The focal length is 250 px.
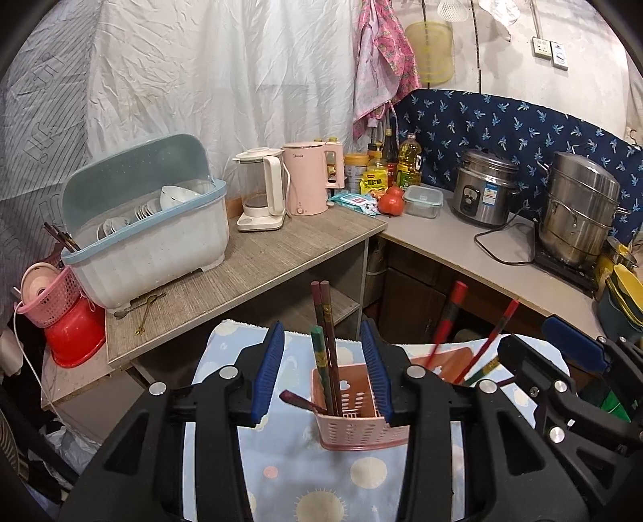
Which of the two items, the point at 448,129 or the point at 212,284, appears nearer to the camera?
the point at 212,284

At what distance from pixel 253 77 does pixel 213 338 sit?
0.779 metres

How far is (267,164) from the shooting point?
0.619 metres

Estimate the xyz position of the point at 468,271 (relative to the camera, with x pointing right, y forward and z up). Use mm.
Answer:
(384, 565, -27)

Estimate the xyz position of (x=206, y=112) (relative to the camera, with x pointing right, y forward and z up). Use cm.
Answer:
(-34.1, 57.7, 43.9)

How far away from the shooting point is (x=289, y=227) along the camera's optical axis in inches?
28.58

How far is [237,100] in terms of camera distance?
622 mm

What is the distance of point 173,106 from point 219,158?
0.236m

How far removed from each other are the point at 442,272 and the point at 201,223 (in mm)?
726

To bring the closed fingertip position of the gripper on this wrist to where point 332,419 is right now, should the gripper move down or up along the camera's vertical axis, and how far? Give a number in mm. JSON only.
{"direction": "down", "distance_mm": 112}

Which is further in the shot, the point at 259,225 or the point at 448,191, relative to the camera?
the point at 448,191

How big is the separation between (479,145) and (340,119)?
64.0 centimetres

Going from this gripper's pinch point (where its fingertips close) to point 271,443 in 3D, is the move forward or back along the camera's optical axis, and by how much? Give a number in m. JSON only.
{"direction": "forward", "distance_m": 0.145}

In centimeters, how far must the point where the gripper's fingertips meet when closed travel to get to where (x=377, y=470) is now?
28.0

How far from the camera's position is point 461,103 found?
2.667 ft

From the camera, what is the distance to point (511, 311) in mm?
202

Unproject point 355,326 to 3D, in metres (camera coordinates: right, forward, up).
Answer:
(0.140, 1.009, -0.276)

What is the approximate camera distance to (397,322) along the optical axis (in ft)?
3.390

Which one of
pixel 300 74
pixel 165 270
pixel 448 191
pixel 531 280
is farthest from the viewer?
pixel 448 191

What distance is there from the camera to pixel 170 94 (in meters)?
0.470

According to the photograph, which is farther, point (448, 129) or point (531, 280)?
point (448, 129)

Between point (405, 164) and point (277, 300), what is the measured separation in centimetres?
77.5

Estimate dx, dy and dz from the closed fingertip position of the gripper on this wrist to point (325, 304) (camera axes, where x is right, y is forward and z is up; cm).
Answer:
(0.4, 9.0, -0.5)

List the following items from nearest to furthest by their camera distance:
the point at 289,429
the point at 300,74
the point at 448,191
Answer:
the point at 289,429 < the point at 300,74 < the point at 448,191

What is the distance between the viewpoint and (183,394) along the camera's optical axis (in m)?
0.068

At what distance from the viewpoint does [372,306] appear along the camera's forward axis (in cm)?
116.8

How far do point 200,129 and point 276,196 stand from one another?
1.049 feet
